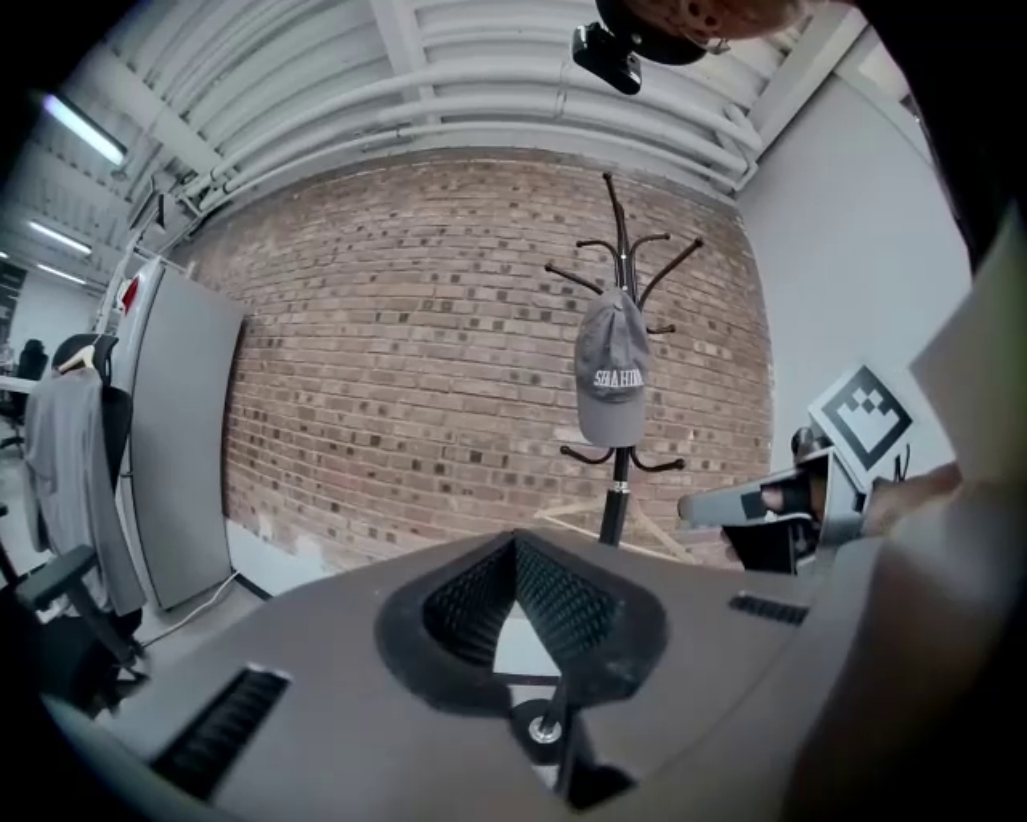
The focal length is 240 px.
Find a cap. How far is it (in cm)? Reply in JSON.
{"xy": [612, 352], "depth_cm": 38.2}
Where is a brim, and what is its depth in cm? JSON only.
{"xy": [607, 424], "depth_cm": 41.7}
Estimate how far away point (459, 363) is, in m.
0.87
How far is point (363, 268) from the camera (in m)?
0.90
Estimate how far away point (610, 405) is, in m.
0.41
